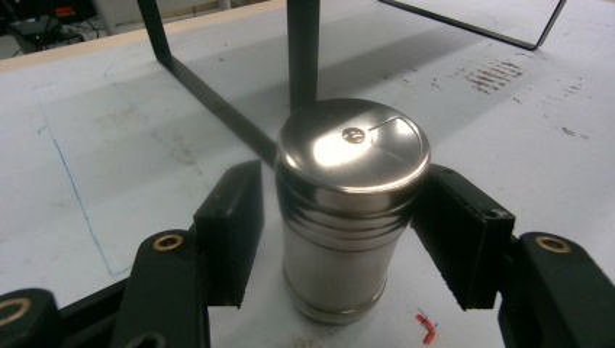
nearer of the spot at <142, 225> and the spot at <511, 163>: the spot at <142, 225>
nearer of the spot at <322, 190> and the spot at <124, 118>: the spot at <322, 190>
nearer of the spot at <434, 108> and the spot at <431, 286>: the spot at <431, 286>
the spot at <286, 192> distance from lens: 2.9in
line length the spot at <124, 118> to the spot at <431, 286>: 8.8in
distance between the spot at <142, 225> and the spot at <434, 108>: 8.3in
